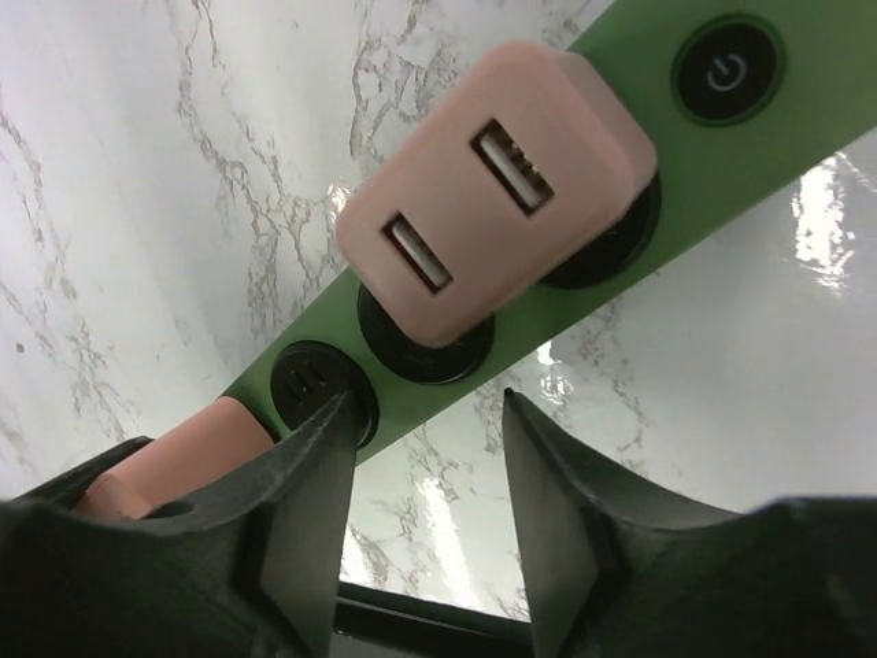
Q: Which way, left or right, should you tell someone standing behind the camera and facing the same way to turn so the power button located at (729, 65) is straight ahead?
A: right
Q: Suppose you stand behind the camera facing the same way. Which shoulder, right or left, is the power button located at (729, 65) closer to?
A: right
